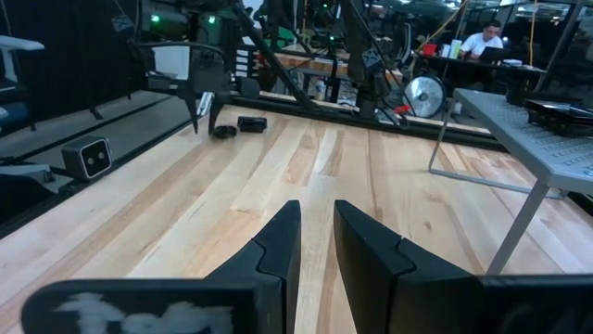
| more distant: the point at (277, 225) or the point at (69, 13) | The point at (69, 13). |
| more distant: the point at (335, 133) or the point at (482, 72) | The point at (482, 72). |
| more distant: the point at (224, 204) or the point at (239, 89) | The point at (239, 89). |
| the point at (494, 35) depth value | 309.7 cm. |
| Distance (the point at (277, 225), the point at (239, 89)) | 48.3 cm. |
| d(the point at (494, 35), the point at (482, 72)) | 37.3 cm. |
